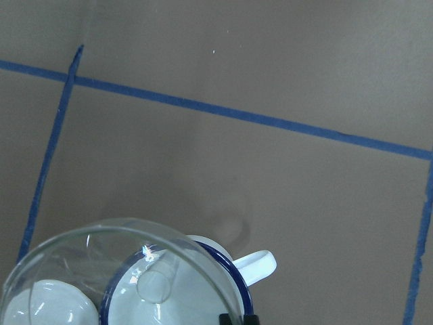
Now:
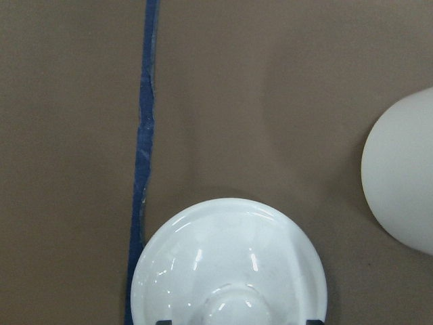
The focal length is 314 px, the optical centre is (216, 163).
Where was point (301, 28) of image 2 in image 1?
[125, 184]
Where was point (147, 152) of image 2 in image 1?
[27, 240]
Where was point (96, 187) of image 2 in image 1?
out of view
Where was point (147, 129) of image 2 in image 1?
[29, 228]
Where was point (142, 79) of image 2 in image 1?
[32, 200]
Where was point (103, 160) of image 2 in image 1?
[3, 241]
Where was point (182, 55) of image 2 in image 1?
[56, 189]
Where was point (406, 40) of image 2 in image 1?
[186, 200]
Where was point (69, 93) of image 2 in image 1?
out of view
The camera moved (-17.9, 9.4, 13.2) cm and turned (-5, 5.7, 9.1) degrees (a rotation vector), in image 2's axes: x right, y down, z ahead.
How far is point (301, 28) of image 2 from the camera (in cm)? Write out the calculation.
In image 1: (125, 184)
Lens distortion: small
Without the rotation = (125, 184) rotated by (5, -5.7, -9.1) degrees = (93, 174)
Disparity in x = 93 - 301 = -208 px
Pixels from centre = 93 - 216 = -123 px
Depth = (focal length * move right - pixels from centre * move ahead) / disparity = (314 * (-17.9) - (-123) * 13.2) / (-208) = (-5620.6 - (-1623.6)) / (-208) = -3997 / (-208) = 19.2 cm
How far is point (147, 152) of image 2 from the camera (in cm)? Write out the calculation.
In image 1: (27, 240)
Lens distortion: small
Without the rotation = (27, 240) rotated by (5, -5.7, -9.1) degrees = (0, 248)
Disparity in x = 0 - 147 = -147 px
Pixels from centre = 0 - 216 = -216 px
Depth = (focal length * move right - pixels from centre * move ahead) / disparity = (314 * (-17.9) - (-216) * 13.2) / (-147) = (-5620.6 - (-2851.2)) / (-147) = -2769.4 / (-147) = 18.8 cm
